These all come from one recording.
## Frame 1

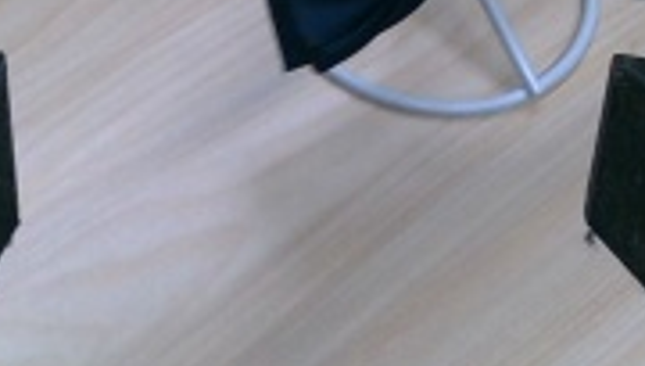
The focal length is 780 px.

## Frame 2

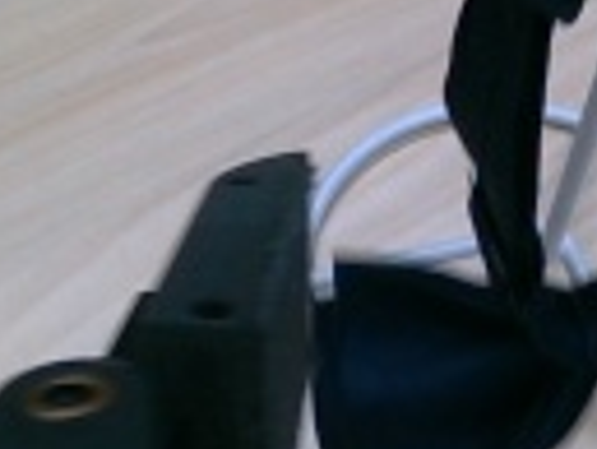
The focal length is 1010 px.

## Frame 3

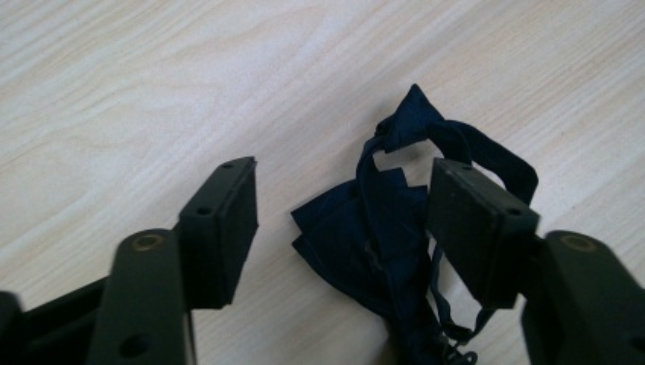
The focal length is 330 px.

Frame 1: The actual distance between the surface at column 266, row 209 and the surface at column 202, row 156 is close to 0.030m.
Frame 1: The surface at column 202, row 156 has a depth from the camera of 0.277m.
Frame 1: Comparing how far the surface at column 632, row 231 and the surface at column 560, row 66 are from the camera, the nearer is the surface at column 632, row 231.
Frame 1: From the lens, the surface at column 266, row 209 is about 0.272m away.
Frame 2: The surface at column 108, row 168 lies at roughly 0.304m from the camera.
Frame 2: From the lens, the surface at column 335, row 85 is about 0.325m away.
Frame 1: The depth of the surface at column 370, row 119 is 0.291m.
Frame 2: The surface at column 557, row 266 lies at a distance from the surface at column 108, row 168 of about 0.135m.
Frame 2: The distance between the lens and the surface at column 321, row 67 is 0.330m.
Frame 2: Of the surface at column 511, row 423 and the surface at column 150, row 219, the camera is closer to the surface at column 511, row 423.
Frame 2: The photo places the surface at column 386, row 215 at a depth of 0.296m.
